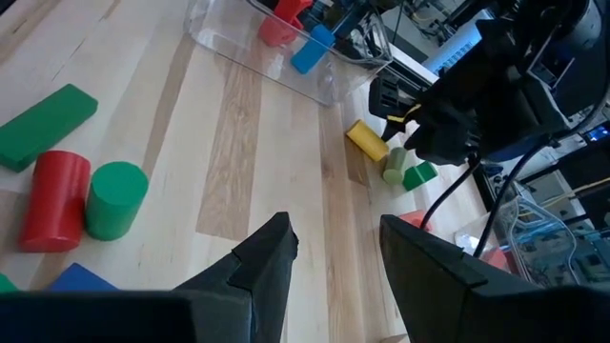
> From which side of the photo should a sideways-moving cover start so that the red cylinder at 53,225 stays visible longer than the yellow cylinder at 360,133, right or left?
Right
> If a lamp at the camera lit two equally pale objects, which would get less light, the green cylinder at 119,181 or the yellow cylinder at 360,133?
The yellow cylinder
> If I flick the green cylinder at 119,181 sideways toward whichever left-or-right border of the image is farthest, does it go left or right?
Right
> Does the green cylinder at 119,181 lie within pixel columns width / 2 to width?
No
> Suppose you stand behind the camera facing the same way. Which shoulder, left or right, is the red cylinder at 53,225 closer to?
Left
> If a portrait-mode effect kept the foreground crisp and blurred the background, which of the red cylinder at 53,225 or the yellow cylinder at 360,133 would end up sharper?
The red cylinder
